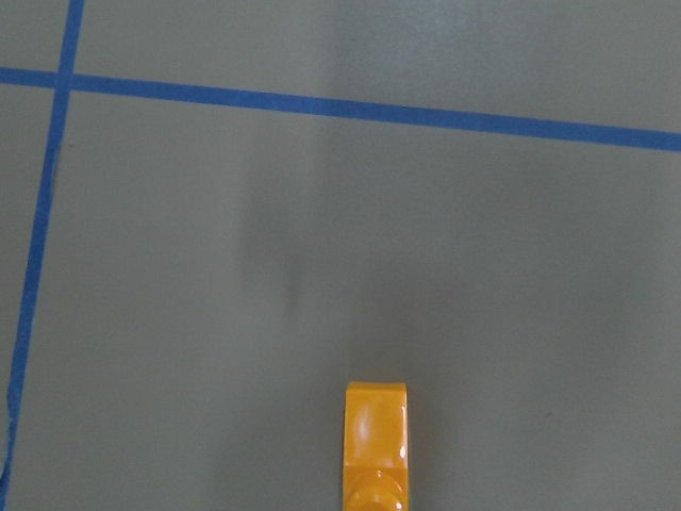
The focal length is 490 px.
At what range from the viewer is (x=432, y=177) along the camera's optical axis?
27.2 centimetres

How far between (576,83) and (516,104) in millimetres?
34

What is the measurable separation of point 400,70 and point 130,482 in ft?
0.917

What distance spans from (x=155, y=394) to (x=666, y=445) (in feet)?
0.913

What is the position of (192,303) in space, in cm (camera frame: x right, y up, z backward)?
(-8.6, -2.9, -28.1)

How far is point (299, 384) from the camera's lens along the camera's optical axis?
27.4cm

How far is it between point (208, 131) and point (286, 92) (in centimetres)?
5.1

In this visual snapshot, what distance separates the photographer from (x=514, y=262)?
0.267m

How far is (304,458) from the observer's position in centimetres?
27.2

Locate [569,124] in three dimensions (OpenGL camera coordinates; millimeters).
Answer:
(124, 71, -267)

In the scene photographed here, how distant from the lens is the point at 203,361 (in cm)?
27.9

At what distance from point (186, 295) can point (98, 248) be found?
2.37 inches

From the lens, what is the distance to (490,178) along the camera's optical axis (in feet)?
0.885

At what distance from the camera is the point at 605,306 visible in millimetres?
262

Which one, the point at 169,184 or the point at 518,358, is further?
the point at 169,184

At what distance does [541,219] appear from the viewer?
26.7 centimetres

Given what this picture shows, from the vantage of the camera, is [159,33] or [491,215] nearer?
[491,215]

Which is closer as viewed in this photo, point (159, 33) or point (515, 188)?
point (515, 188)

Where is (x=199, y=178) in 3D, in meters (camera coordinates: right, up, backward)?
(-0.082, 0.044, -0.284)

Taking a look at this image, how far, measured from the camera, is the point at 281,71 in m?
0.282

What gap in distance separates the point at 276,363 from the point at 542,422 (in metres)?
0.147
